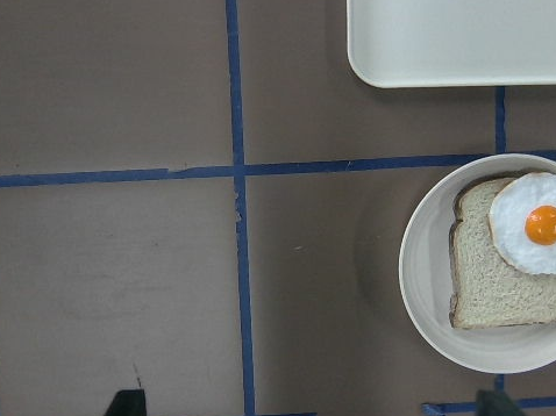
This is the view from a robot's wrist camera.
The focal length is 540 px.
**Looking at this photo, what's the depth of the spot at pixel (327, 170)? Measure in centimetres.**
49.5

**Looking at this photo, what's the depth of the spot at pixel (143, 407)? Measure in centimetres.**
14.3

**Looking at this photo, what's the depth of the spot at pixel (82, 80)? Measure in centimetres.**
47.5

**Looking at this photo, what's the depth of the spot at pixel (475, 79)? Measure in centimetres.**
48.9

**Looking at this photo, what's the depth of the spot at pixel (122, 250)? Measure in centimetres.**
49.1

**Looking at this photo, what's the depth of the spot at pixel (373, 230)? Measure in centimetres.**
50.2

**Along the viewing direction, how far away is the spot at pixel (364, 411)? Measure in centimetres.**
51.9

